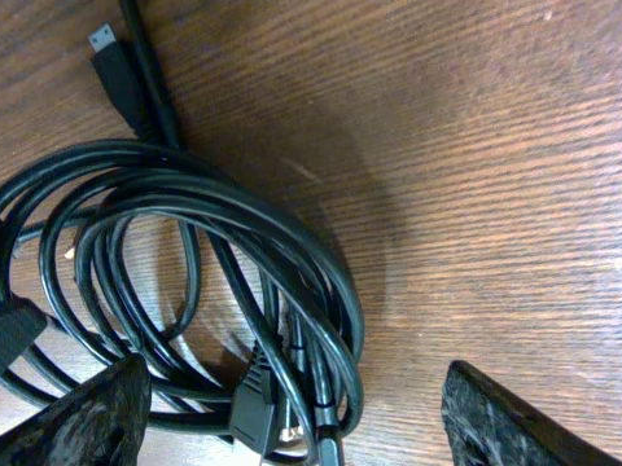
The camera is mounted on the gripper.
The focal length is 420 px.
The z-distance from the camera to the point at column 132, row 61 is 14.9 centimetres.
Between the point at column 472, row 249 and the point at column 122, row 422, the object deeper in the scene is the point at column 472, row 249.
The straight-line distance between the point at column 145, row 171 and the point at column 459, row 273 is 10.3 centimetres.
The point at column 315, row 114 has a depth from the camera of 13.0 centimetres.
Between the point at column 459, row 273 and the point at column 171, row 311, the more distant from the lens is the point at column 171, row 311.
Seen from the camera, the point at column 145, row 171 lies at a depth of 13.3 centimetres.
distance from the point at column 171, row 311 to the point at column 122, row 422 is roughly 12.0 centimetres
